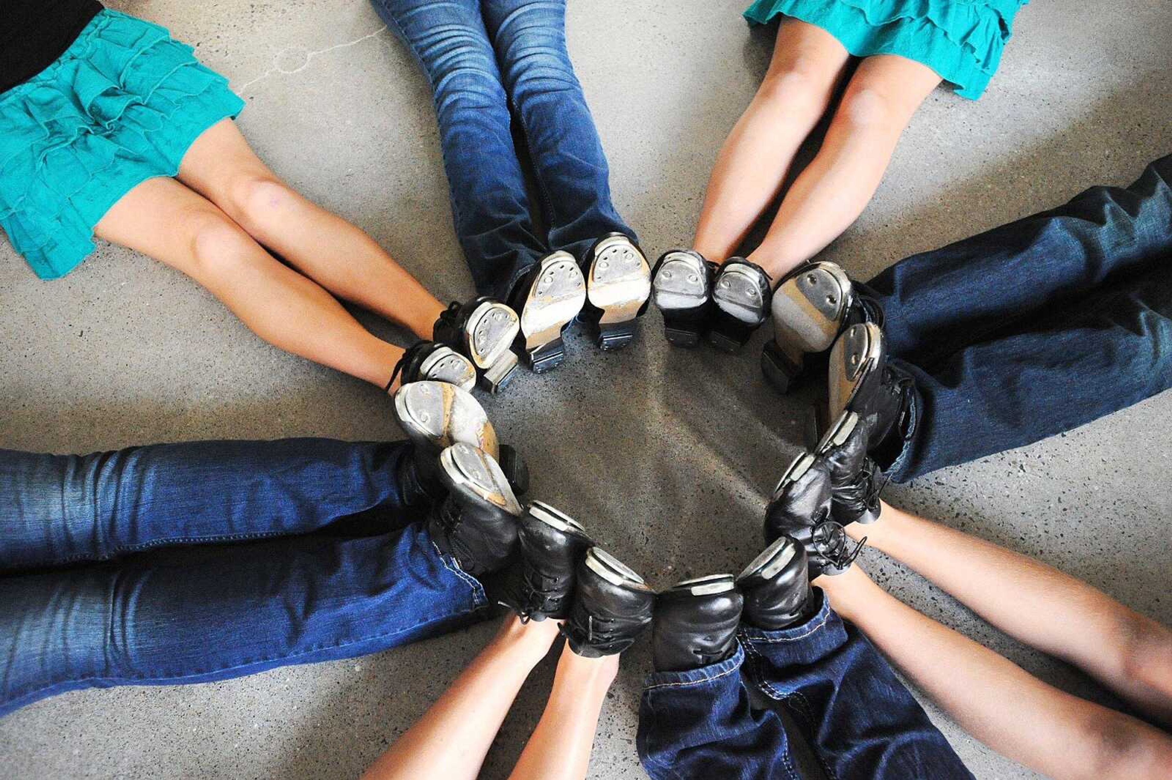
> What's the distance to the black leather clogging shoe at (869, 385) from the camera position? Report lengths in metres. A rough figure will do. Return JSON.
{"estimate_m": 1.6}
